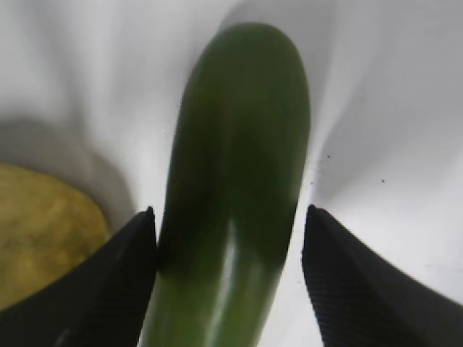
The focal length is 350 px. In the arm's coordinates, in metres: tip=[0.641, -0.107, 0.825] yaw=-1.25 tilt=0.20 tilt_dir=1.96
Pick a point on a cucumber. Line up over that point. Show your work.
Cucumber: pixel (239, 158)
Where the gripper would land: (229, 234)
Error right in the image ≈ 0.005 m
Error up in the image ≈ 0.034 m
Image right, in the arm's axes = (cos(yaw), sin(yaw)) = (cos(-1.25), sin(-1.25)) = (0.315, -0.949)
Image up, in the arm's axes = (-sin(yaw), cos(yaw)) = (0.949, 0.315)
Move = error right × image right + error up × image up = 0.005 × (0.315, -0.949) + 0.034 × (0.949, 0.315) = (0.034, 0.006) m
New position = tip + move = (0.641, -0.107) + (0.034, 0.006) = (0.675, -0.101) m
Length of the move = √(0.034² + 0.006²) = 0.035 m
Lined up to begin with (within 0.02 m)? 0.035 ≥ 0.02, so no
